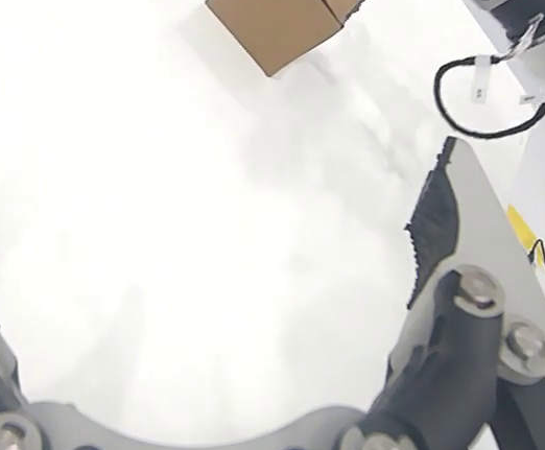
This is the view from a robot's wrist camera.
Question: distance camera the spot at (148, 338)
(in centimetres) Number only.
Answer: 28.3

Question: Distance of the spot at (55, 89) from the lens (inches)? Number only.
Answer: 10.8

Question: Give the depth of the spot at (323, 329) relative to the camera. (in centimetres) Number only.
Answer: 37.4

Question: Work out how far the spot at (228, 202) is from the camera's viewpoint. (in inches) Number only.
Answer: 13.5

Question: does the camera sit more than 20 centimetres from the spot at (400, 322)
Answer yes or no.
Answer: yes

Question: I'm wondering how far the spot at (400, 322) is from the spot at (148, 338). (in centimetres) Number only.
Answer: 22.3

